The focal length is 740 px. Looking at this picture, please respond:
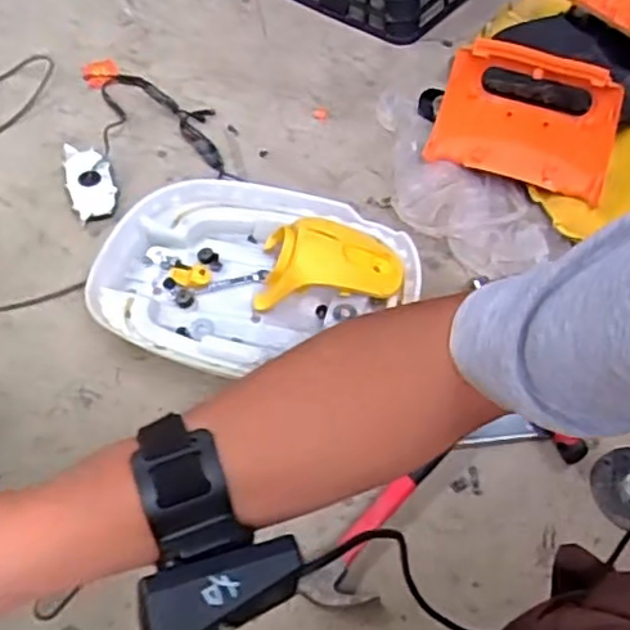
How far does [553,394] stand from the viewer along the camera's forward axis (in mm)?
315

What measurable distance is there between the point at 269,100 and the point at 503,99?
0.364 m

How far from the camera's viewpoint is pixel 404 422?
351 mm

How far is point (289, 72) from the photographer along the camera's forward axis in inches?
46.47

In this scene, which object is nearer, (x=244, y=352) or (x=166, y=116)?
(x=244, y=352)

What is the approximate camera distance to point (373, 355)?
346 millimetres

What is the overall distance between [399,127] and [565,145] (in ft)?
0.821

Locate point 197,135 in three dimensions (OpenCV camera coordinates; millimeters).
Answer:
(-164, -255, 1060)

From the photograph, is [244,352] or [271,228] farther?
[271,228]

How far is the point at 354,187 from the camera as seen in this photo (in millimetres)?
1029

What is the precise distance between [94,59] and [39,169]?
0.281 metres

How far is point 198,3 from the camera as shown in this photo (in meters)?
1.344

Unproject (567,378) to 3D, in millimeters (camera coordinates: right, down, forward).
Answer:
(107, 27, 303)

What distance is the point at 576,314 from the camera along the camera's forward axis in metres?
0.297

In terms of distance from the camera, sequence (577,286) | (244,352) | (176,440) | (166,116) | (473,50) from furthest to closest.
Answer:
(166,116)
(473,50)
(244,352)
(176,440)
(577,286)

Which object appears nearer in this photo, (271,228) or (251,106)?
(271,228)

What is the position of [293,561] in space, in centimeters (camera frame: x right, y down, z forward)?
(-0.8, 11.0, 33.9)

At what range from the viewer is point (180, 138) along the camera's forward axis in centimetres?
106.5

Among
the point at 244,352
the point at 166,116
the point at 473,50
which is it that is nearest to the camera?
the point at 244,352

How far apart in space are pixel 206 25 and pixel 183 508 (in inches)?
43.31

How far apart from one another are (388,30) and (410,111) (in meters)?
0.221

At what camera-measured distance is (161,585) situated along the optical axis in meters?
0.323

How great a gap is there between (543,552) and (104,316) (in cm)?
50.8
